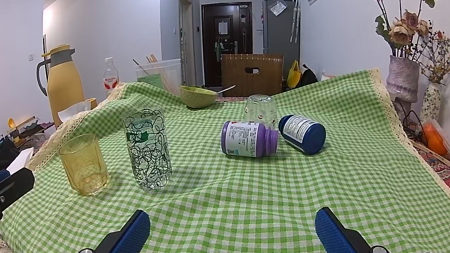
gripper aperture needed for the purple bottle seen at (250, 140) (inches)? 2.4 inches.
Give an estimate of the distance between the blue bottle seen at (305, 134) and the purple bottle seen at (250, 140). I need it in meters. 0.104 meters.
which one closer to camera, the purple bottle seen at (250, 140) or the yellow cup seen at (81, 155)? The yellow cup.
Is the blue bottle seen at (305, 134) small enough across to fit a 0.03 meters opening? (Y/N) N.
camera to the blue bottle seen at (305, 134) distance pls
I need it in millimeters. 358 millimeters.
